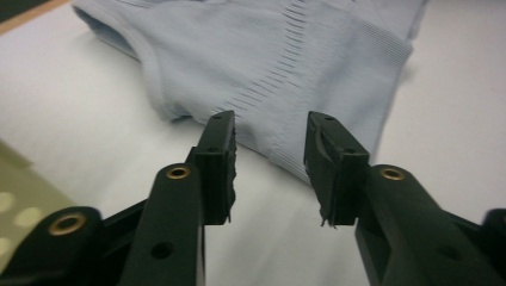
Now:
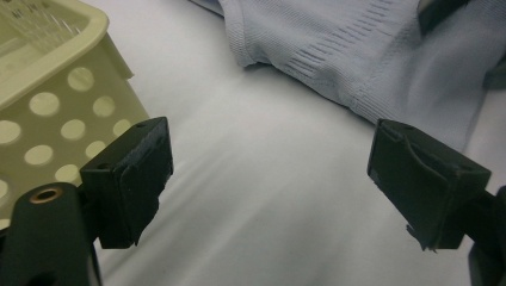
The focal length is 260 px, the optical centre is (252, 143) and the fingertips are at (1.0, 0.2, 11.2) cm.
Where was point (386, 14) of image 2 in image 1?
[294, 66]
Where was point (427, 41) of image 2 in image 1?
[332, 88]
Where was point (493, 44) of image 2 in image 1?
[385, 87]
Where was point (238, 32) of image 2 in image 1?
[157, 91]
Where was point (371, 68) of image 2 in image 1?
[284, 121]
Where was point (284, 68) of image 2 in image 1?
[205, 122]
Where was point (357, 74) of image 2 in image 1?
[271, 128]
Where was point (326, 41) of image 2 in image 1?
[241, 95]
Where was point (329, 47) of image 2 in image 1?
[245, 102]
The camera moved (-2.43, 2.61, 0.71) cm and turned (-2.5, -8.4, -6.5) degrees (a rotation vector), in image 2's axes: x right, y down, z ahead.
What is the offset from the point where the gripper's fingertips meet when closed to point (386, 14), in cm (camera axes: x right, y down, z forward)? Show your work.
Match in image 1: (294, 66)
Lens distortion: small
With the camera's turn undone = (294, 66) rotated by (2.5, 8.4, 6.5) degrees = (345, 58)
Shift in y = 58 - 14 = 44 px
Pixels from centre = 58 - 143 = -85 px
Depth = (focal length * move down - pixels from centre * move ahead) / shift = (260 * 2.61 - (-85) * 0.71) / 44 = (678.6 - (-60.35)) / 44 = 738.95 / 44 = 16.8 cm
Right of the camera = (x - centre x) * depth / focal length = (386 - 252) * 16.8 / 260 = 8.7 cm
Down from the camera = (y - centre y) * depth / focal length = (14 - 143) * 16.8 / 260 = -8.3 cm
Offset = (right, down, depth) - fingertips = (8.7, -8.3, 16.8) - (1.0, 0.2, 11.2) = (7.7, -8.5, 5.6) cm
Between the fingers? no
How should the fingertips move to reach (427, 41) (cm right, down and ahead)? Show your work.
Match in image 1: (332, 88)
Lens distortion: small
With the camera's turn undone = (332, 88) rotated by (2.5, 8.4, 6.5) degrees = (384, 85)
Shift in y = 85 - 41 = 44 px
Pixels from centre = 85 - 143 = -58 px
Depth = (focal length * move down - pixels from centre * move ahead) / shift = (260 * 2.61 - (-58) * 0.71) / 44 = (678.6 - (-41.18)) / 44 = 719.78 / 44 = 16.4 cm
Right of the camera ~ 11.2 cm
Down from the camera ~ -6.5 cm
Offset = (right, down, depth) - fingertips = (11.2, -6.5, 16.4) - (1.0, 0.2, 11.2) = (10.2, -6.7, 5.2) cm
Between the fingers? no
